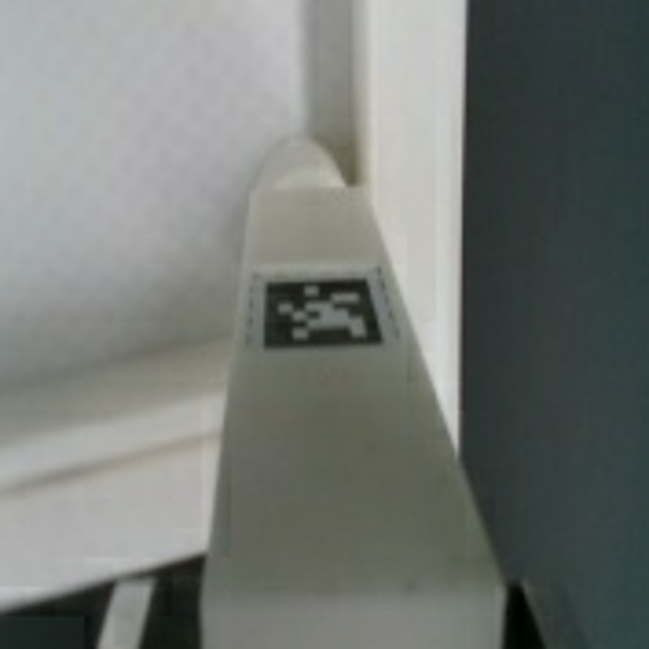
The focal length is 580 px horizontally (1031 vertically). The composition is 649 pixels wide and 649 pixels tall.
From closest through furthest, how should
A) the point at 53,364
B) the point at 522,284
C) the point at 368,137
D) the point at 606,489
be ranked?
the point at 368,137
the point at 53,364
the point at 522,284
the point at 606,489

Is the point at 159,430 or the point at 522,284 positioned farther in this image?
the point at 522,284

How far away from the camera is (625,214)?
0.698ft

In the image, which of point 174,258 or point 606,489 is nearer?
point 174,258

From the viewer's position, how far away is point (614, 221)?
0.21 meters

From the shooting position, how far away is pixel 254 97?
182 millimetres

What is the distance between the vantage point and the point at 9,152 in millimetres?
173

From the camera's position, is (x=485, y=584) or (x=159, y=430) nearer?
(x=485, y=584)

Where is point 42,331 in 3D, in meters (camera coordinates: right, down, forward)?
(-0.092, 0.001, 0.186)

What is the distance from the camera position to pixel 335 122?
0.19m

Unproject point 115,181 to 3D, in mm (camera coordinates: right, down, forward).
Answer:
(-66, -25, 180)

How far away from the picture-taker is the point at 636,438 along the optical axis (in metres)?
0.23

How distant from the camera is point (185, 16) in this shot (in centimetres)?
17.4

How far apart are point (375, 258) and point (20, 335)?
0.422 ft

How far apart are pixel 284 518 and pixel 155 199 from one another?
0.420 ft

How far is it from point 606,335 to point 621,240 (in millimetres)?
21

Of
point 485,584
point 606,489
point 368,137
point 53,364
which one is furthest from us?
point 606,489

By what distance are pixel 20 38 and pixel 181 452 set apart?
0.276 ft

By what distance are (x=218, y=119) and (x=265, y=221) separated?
0.06 metres

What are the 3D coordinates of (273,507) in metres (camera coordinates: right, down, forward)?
(-0.006, 0.013, 0.072)

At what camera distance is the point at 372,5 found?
0.514 ft

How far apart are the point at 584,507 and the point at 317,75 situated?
14.6cm

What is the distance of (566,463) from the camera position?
231 mm
